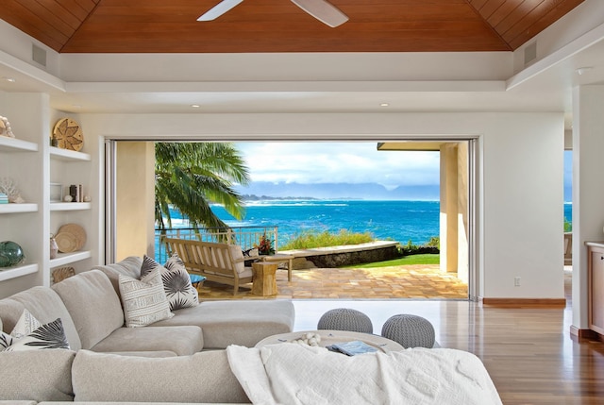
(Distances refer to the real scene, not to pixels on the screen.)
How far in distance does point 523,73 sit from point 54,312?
4.24m

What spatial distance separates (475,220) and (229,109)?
3.26 metres

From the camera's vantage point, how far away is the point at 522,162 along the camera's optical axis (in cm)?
658

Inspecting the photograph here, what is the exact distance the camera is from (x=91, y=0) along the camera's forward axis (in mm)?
4926

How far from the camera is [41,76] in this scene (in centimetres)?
493

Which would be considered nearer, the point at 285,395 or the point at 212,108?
the point at 285,395

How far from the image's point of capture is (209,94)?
546cm

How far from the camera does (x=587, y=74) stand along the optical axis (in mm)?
4629

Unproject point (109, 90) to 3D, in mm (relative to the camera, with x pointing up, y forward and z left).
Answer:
(1101, 5371, 1883)

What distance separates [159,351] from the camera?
121 inches

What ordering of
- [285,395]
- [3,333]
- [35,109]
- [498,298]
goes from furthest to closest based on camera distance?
1. [498,298]
2. [35,109]
3. [3,333]
4. [285,395]

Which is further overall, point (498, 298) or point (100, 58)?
point (498, 298)

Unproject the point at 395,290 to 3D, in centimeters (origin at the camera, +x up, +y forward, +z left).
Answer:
(-135, 841, -144)

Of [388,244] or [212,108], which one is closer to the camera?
[212,108]

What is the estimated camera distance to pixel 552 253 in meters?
6.54

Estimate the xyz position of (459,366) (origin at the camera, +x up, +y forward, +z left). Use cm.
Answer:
(-45, 151, -43)

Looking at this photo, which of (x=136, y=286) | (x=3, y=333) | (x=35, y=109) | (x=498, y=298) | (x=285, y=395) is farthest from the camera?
(x=498, y=298)

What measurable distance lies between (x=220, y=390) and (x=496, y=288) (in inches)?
223

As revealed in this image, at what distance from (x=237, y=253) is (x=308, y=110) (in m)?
2.18

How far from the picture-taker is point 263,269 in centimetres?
727

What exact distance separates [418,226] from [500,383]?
1406 cm

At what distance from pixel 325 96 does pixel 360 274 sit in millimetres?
5230

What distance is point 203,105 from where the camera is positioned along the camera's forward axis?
605cm
